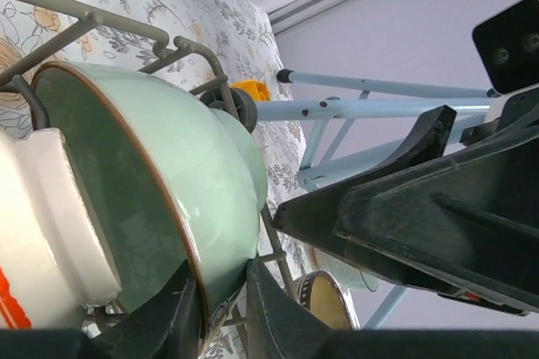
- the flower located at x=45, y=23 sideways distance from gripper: 0.10 m left.
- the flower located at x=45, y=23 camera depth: 0.24 m.
